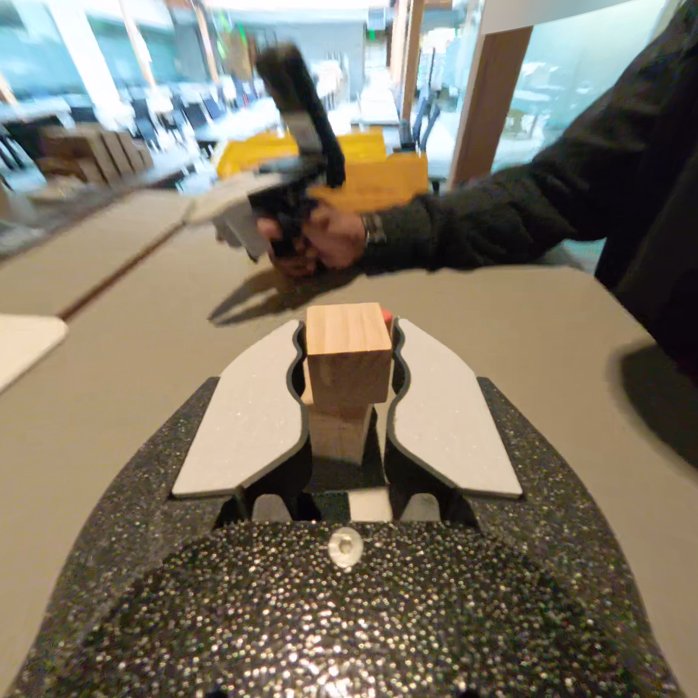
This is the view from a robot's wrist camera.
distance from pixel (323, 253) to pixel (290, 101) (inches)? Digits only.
5.4
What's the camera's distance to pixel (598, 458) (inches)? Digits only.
7.8
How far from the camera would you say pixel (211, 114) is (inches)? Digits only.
180.4
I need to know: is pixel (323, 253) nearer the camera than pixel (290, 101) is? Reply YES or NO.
NO.
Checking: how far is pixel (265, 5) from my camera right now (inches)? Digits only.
189.6
